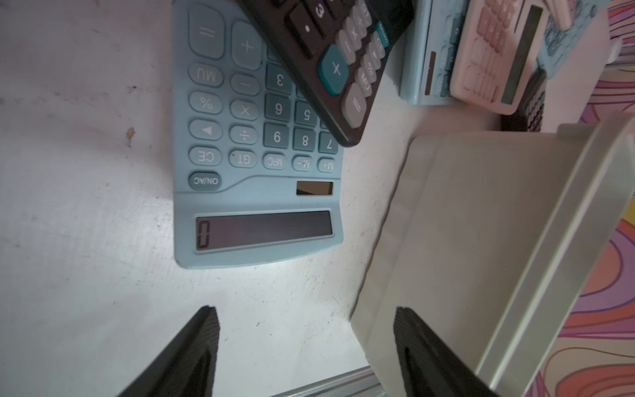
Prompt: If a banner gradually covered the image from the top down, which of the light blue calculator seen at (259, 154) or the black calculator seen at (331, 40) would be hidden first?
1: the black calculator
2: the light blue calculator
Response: 1

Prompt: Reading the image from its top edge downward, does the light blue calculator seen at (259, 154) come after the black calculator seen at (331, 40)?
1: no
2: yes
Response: 2

